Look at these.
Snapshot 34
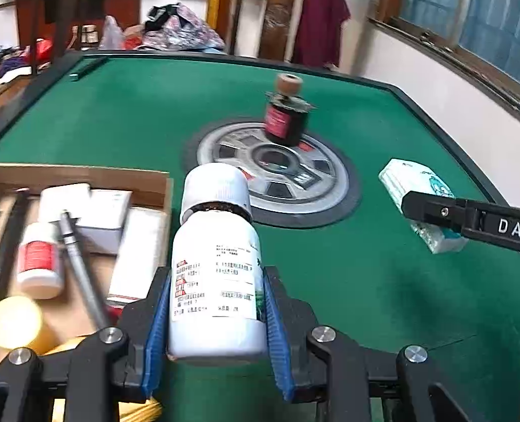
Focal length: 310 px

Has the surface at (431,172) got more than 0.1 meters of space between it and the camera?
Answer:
yep
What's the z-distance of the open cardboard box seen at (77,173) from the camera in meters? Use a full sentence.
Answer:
The distance from the camera to the open cardboard box seen at (77,173) comes out to 0.251 meters.
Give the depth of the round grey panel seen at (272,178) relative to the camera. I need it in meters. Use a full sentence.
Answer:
The distance between the lens and the round grey panel seen at (272,178) is 0.353 meters.
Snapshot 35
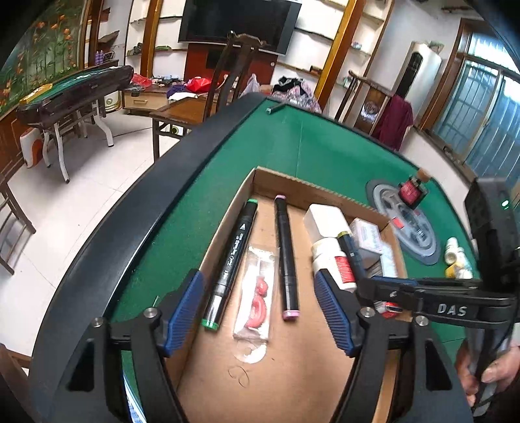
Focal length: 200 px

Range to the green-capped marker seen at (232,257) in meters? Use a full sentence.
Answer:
The green-capped marker seen at (232,257) appears at a camera distance of 0.168 meters.
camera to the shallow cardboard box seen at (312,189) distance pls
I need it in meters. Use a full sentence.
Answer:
The shallow cardboard box seen at (312,189) has a depth from the camera of 0.232 meters.
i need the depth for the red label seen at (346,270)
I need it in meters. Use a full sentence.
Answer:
The estimated depth of the red label seen at (346,270) from the camera is 0.160 meters.
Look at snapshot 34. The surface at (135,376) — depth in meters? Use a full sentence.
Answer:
The camera is separated from the surface at (135,376) by 0.063 meters.
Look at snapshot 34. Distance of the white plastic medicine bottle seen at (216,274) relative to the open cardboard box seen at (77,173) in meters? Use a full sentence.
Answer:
A string stretched from the open cardboard box seen at (77,173) to the white plastic medicine bottle seen at (216,274) would measure 0.225 meters.
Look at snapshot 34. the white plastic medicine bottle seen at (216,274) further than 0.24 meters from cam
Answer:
nope
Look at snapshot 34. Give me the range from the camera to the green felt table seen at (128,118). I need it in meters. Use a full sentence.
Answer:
The distance between the lens and the green felt table seen at (128,118) is 0.400 meters.
